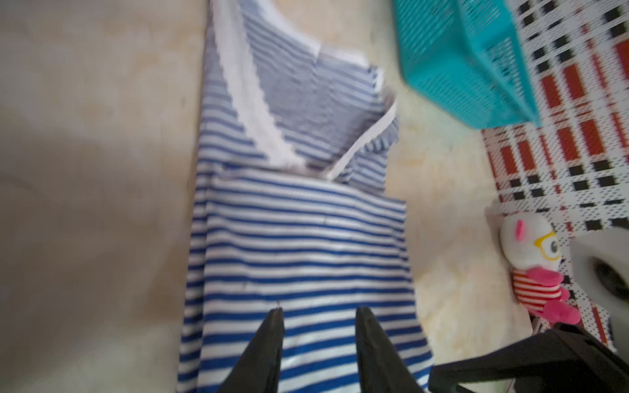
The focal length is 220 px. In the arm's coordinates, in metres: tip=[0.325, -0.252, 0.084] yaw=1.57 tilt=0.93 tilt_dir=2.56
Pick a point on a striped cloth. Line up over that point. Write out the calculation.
Striped cloth: pixel (300, 237)
Spot straight below the gripper: (248, 295)
Gap right in the picture ≈ 0.031 m
Gap up in the picture ≈ 0.038 m
Picture right, in the arm's axes = (cos(yaw), sin(yaw)) = (cos(1.57), sin(1.57)) = (0.001, 1.000)
Picture up, in the arm's axes = (-sin(yaw), cos(yaw)) = (-1.000, 0.001)
Move = gap right × picture right + gap up × picture up = 0.031 × (0.001, 1.000) + 0.038 × (-1.000, 0.001) = (-0.038, 0.031) m
New position = tip + move = (0.325, -0.252) + (-0.038, 0.031) = (0.287, -0.221) m
Distance to move = √((-0.038)² + 0.031²) = 0.049 m
Lined up before the move (within 0.02 m)? 0.049 ≥ 0.02, so no
